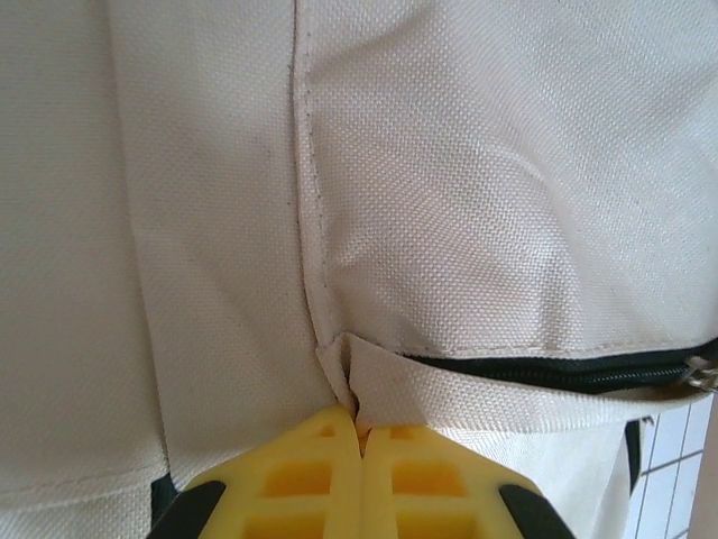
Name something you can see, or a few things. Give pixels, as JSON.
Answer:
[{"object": "dark zipper", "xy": [539, 371]}]

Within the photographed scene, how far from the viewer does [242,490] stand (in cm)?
6.3

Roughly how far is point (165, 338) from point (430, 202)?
2.34 inches

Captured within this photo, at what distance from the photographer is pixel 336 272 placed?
9.2 cm

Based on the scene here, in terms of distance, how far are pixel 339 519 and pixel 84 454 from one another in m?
0.059

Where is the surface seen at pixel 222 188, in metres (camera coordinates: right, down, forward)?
(-0.026, -0.016, 0.086)

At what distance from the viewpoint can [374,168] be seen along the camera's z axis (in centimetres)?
8.8

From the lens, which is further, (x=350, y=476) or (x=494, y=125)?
(x=494, y=125)

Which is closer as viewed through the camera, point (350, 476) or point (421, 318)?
point (350, 476)

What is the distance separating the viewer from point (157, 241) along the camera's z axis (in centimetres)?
8.6

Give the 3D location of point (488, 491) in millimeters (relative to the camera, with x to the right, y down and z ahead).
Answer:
(19, 31, 62)

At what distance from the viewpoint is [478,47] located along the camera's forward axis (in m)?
0.095

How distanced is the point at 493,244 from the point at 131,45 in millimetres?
79

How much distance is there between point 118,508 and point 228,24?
9.8 centimetres

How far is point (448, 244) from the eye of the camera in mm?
91

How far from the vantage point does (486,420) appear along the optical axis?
0.086m

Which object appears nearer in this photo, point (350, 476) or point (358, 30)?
point (350, 476)

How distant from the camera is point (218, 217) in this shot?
0.087 meters
